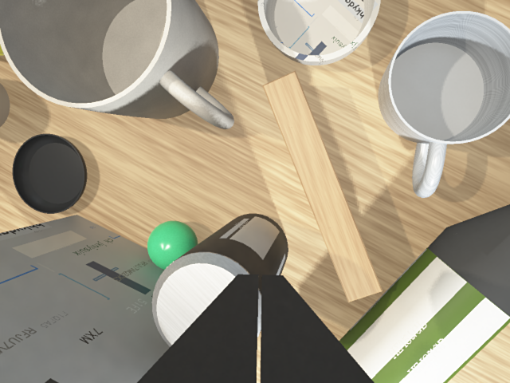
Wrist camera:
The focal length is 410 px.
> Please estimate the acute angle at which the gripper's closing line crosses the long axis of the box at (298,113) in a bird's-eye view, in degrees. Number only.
67
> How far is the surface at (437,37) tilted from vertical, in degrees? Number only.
2
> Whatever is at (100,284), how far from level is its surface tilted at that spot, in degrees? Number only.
90
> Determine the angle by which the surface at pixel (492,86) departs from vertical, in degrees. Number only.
2
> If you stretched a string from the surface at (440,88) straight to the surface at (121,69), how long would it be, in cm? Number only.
23
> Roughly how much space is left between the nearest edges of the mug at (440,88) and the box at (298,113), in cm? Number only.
4
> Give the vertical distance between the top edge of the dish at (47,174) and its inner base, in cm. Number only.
1
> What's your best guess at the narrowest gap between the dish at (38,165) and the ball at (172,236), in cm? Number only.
7
